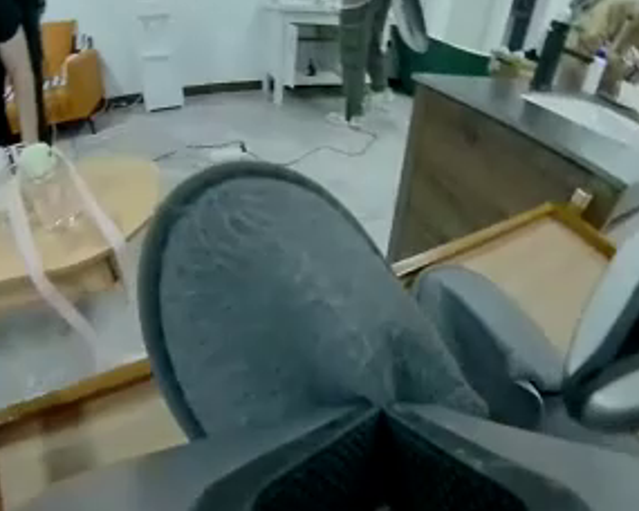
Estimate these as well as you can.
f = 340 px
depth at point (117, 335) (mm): 1047
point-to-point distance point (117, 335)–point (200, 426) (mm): 1138
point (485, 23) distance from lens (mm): 3240
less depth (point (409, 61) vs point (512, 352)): point (512, 352)
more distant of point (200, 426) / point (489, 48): point (489, 48)
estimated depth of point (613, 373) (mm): 92
